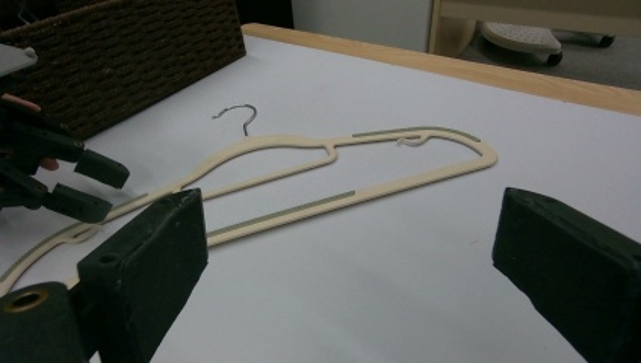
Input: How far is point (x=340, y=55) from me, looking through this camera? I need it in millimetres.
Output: 481mm
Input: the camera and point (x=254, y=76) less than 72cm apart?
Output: yes
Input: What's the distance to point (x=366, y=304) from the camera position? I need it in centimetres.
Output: 20.5cm
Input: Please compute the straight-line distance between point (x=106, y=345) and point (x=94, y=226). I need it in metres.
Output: 0.267m
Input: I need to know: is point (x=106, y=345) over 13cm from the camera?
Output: no
